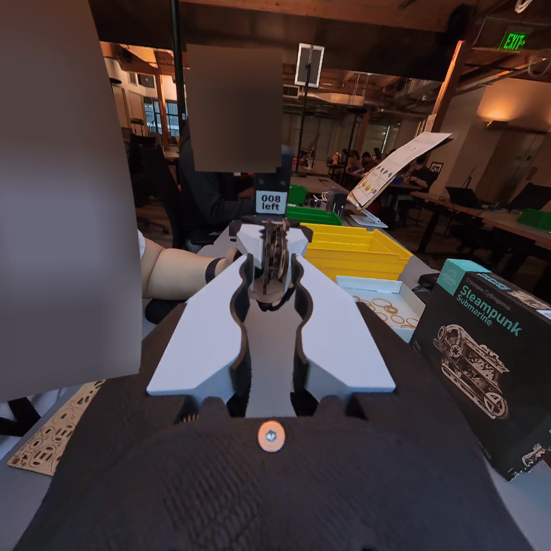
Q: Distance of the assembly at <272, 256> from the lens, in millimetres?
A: It's about 168 mm away.
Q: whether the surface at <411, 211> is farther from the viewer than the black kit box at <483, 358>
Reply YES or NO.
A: YES
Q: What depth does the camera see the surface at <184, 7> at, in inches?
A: Roughly 147.4 in.
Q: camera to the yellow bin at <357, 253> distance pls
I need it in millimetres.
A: The depth is 534 mm.
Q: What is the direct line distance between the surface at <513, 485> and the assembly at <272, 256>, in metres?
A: About 0.353 m, straight-line.
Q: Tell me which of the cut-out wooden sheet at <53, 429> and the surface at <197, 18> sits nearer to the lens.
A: The cut-out wooden sheet at <53, 429>.
